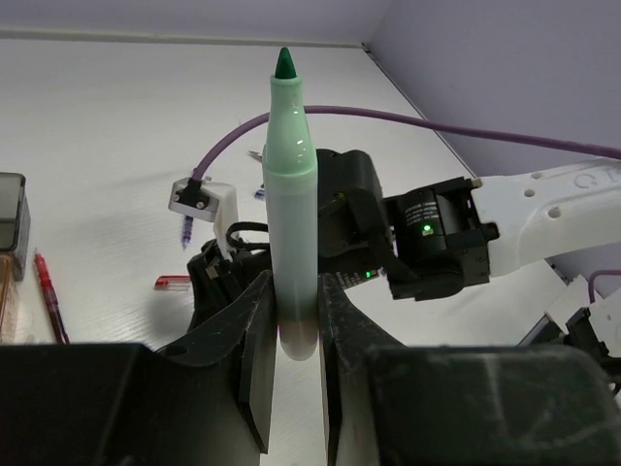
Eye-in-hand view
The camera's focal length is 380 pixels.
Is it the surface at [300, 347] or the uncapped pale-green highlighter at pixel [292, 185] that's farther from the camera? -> surface at [300, 347]
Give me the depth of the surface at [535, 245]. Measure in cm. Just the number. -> 26.6
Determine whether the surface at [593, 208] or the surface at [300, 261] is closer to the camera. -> surface at [300, 261]
